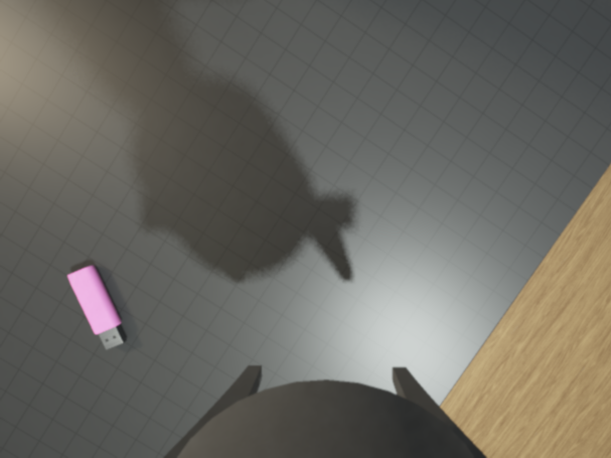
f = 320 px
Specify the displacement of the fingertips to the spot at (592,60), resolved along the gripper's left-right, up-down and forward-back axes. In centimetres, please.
16.5 centimetres right, 16.7 centimetres up, 6.2 centimetres forward.
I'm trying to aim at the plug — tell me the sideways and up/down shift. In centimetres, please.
14.3 centimetres left, 1.4 centimetres up.
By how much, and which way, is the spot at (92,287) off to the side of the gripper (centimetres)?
14.6 centimetres left.
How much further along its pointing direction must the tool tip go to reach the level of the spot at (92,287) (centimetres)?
Around 4.8 centimetres.
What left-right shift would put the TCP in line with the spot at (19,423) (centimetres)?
20.4 centimetres left.
